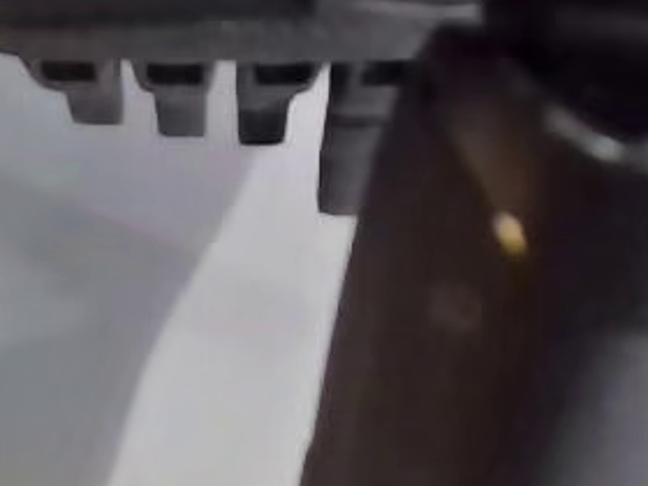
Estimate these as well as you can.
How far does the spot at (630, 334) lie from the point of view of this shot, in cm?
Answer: about 4.8cm
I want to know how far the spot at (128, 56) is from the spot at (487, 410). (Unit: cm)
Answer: about 4.9cm
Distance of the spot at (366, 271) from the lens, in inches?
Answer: about 2.5in
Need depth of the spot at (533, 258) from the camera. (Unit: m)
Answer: about 0.050m
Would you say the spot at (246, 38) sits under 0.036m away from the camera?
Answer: no
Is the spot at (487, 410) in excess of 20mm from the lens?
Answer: yes
